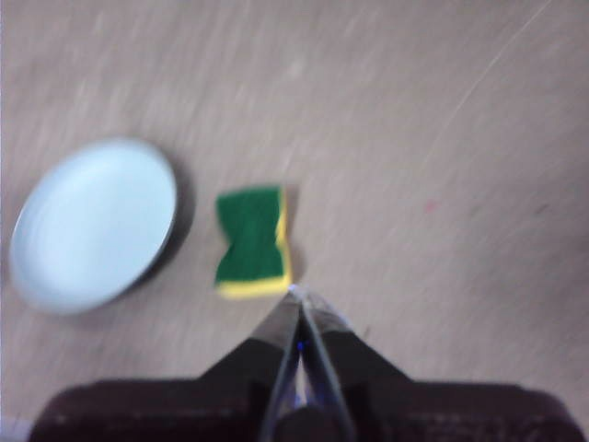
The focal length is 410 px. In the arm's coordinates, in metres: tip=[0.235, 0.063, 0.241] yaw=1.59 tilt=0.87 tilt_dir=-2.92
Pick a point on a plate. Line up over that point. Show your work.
Plate: pixel (93, 221)
Spot straight below the gripper: (364, 381)
Offset right in the image ~ -0.293 m
Offset up in the image ~ 0.173 m
Image right, in the arm's axes = (cos(yaw), sin(yaw)) = (cos(1.59), sin(1.59)) = (-0.019, 1.000)
Image up, in the arm's axes = (-sin(yaw), cos(yaw)) = (-1.000, -0.019)
Move = offset right * image right + offset up * image up = -0.293 * (-0.019, 1.000) + 0.173 * (-1.000, -0.019) = (-0.167, -0.296) m
New position = tip + move = (0.235, 0.063) + (-0.167, -0.296) = (0.068, -0.233) m
Length of the move = sqrt((-0.167)**2 + (-0.296)**2) = 0.340 m
Lined up already (within 0.02 m)? 0.340 >= 0.02, so no
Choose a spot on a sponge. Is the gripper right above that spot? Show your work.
Sponge: pixel (252, 239)
Spot straight below the gripper: (364, 381)
Offset right in the image ~ -0.091 m
Offset up in the image ~ 0.117 m
Image right, in the arm's axes = (cos(yaw), sin(yaw)) = (cos(1.59), sin(1.59)) = (-0.019, 1.000)
Image up, in the arm's axes = (-sin(yaw), cos(yaw)) = (-1.000, -0.019)
Move = offset right * image right + offset up * image up = -0.091 * (-0.019, 1.000) + 0.117 * (-1.000, -0.019) = (-0.115, -0.093) m
New position = tip + move = (0.235, 0.063) + (-0.115, -0.093) = (0.120, -0.030) m
Length of the move = sqrt((-0.115)**2 + (-0.093)**2) = 0.148 m
Lined up (within 0.02 m)? 0.148 >= 0.02, so no
